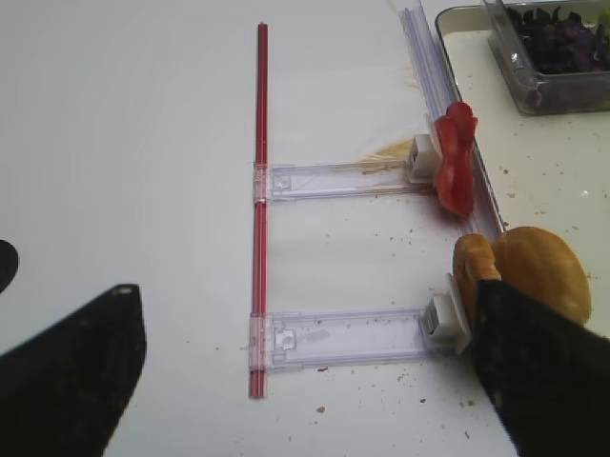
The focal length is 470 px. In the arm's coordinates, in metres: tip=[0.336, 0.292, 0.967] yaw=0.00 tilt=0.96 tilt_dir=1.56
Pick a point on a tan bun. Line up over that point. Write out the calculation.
Tan bun: at (537, 262)
Where the gripper would land: (305, 436)
Error right in the image ≈ 0.132 m
Error up in the image ≈ 0.075 m
Image right, in the arm's axes = (cos(yaw), sin(yaw)) = (cos(0.00), sin(0.00)) = (1.000, 0.000)
Image up, in the arm's axes = (-sin(yaw), cos(yaw)) = (0.000, 1.000)
Move = error right × image right + error up × image up = 0.132 × (1.000, 0.000) + 0.075 × (0.000, 1.000) = (0.132, 0.075) m
Goal = tip + move = (0.336, 0.292) + (0.132, 0.075) = (0.468, 0.367) m
Length of the move = √(0.132² + 0.075²) = 0.152 m
Lined up before moving (within 0.02 m)? 0.152 ≥ 0.02, so no
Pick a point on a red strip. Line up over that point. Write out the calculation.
Red strip: at (259, 262)
Where the gripper would land: (305, 436)
Error right in the image ≈ -0.034 m
Error up in the image ≈ 0.123 m
Image right, in the arm's axes = (cos(yaw), sin(yaw)) = (cos(0.00), sin(0.00)) = (1.000, 0.000)
Image up, in the arm's axes = (-sin(yaw), cos(yaw)) = (0.000, 1.000)
Move = error right × image right + error up × image up = -0.034 × (1.000, 0.000) + 0.123 × (0.000, 1.000) = (-0.034, 0.123) m
Goal = tip + move = (0.336, 0.292) + (-0.034, 0.123) = (0.302, 0.415) m
Length of the move = √((-0.034)² + 0.123²) = 0.128 m
Lined up before moving (within 0.02 m)? 0.128 ≥ 0.02, so no
